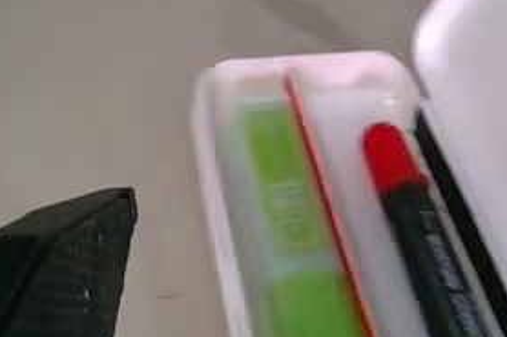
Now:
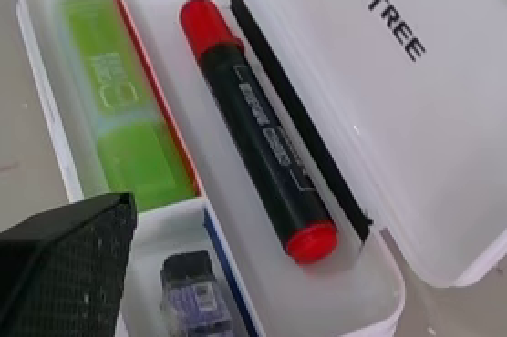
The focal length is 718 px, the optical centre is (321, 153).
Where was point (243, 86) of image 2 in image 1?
[430, 238]
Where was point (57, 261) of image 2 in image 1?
on the gripper
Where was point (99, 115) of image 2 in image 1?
[274, 255]
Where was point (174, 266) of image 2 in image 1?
out of view
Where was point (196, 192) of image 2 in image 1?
out of view
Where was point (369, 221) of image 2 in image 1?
out of view
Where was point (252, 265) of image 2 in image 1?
out of view
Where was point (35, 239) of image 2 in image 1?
on the gripper
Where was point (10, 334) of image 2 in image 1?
on the gripper
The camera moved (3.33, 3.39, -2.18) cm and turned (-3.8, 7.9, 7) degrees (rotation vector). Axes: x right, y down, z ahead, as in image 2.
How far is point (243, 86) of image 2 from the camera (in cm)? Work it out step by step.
In image 1: (430, 238)
Lens distortion: small
Corrected for the turn = (430, 238) rotated by (3.8, -7.9, -7) degrees = (337, 182)
Disparity in y = 182 - 86 = 96 px
Pixels from centre = 182 - 153 = 29 px
Depth = (focal length · move down - pixels from centre · move ahead) / disparity = (718 · 3.39 - 29 · (-2.18)) / 96 = (2434.02 - (-63.22)) / 96 = 2497.24 / 96 = 26.0 cm
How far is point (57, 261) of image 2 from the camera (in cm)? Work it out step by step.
In image 1: it moves with the camera, so can't triangulate
Depth ≈ 7.6 cm
